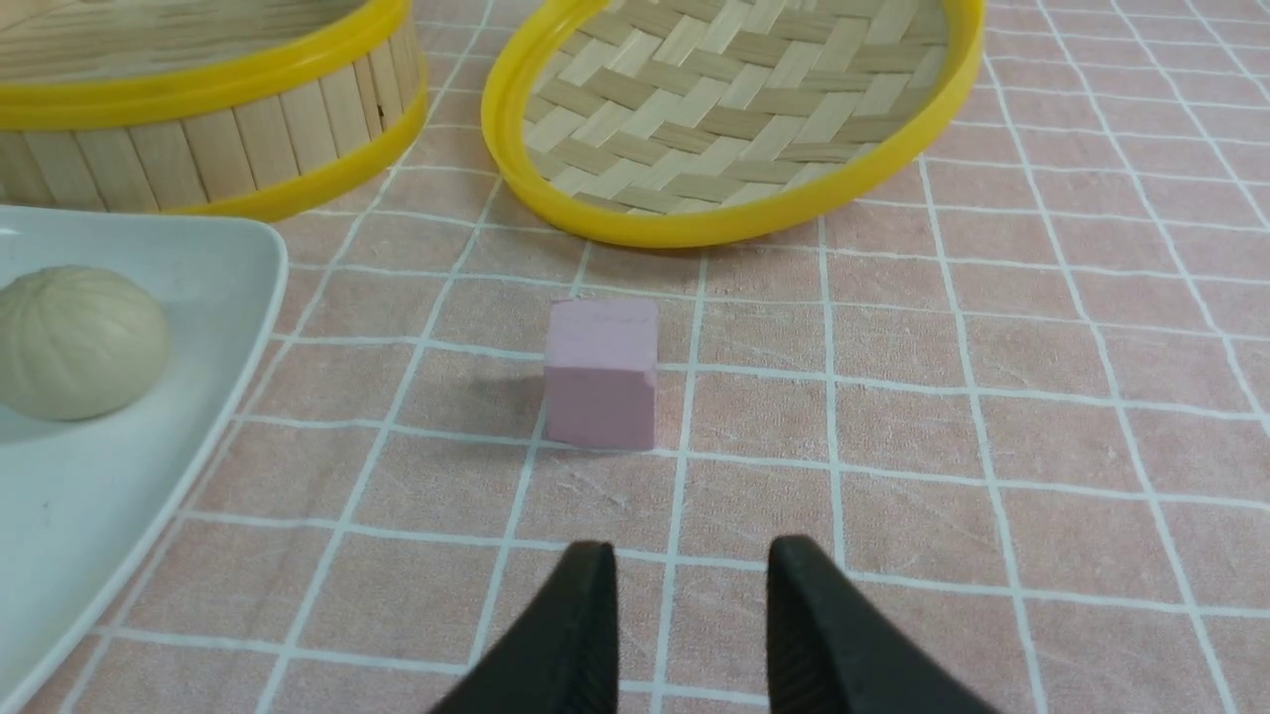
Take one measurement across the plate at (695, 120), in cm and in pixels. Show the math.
True span: about 20.2 cm
Edges: (482, 124), (947, 124)
Apparent span = 947 - 482 = 465 px
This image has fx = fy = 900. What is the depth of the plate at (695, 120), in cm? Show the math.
Depth = focal length * true span / apparent span = 900 * 20.2 / 465 = 39.1 cm
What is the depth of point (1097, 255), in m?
0.370
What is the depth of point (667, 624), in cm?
24.4
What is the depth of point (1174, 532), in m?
0.268
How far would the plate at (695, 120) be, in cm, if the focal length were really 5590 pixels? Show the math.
Depth = focal length * true span / apparent span = 5590 * 20.2 / 465 = 242.8 cm
